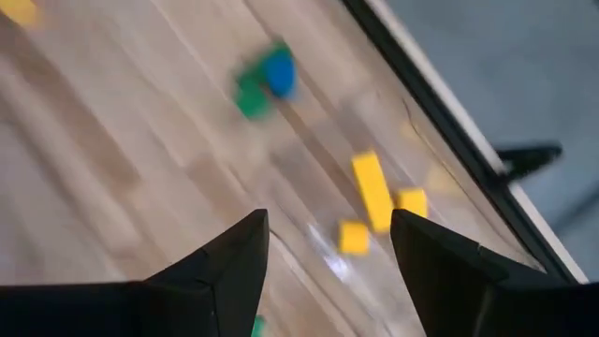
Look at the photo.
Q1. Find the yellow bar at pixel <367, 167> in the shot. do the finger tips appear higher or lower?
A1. Lower

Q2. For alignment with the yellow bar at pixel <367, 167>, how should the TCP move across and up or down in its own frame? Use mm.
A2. Right: 61 mm / down: 67 mm

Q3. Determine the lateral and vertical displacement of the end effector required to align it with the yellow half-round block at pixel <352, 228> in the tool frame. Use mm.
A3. Right: 43 mm / down: 133 mm

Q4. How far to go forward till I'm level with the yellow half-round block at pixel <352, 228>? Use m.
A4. 0.211 m

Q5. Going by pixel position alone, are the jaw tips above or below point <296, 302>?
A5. Above

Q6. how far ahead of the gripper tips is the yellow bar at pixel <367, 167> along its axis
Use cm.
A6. 23.9 cm

